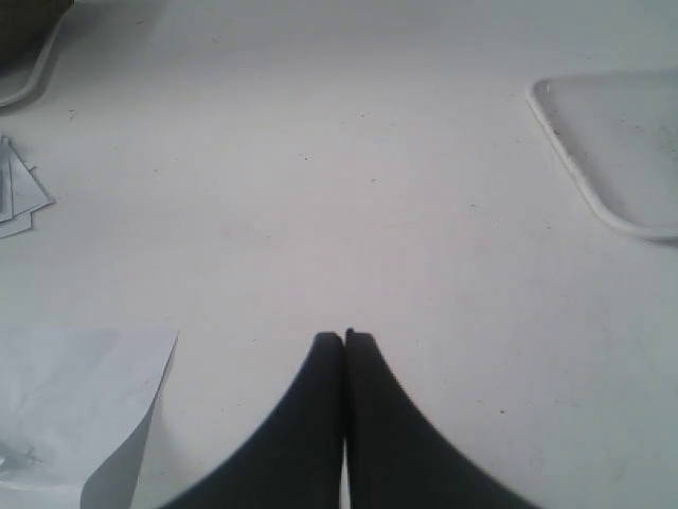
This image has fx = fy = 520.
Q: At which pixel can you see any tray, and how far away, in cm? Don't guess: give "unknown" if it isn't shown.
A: (613, 148), 39 cm
